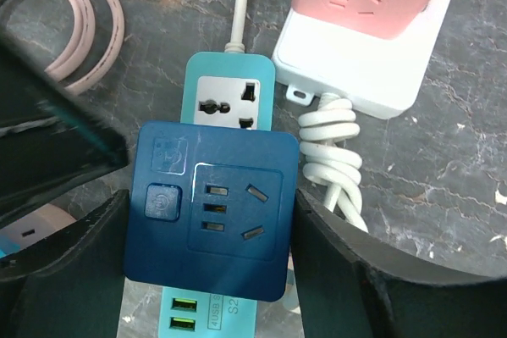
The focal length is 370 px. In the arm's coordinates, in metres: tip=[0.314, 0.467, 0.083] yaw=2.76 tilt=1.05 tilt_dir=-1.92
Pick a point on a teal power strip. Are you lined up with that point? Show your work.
Teal power strip: at (207, 321)
Going straight down, the gripper lands at: (210, 196)
Offset right in the image ≈ -0.004 m
Offset up in the image ≈ -0.059 m
Image right, in the arm's axes = (cos(yaw), sin(yaw)) = (cos(2.76), sin(2.76)) = (-0.928, 0.372)
Image up, in the arm's axes = (-sin(yaw), cos(yaw)) = (-0.372, -0.928)
Move = offset right * image right + offset up * image up = -0.004 * (-0.928, 0.372) + (-0.059) * (-0.372, -0.928) = (0.026, 0.053) m
New position = tip + move = (0.314, 0.467) + (0.026, 0.053) = (0.340, 0.520) m
Distance to move = sqrt(0.026^2 + 0.053^2) = 0.059 m
Lined up (within 0.02 m)? 0.059 >= 0.02, so no
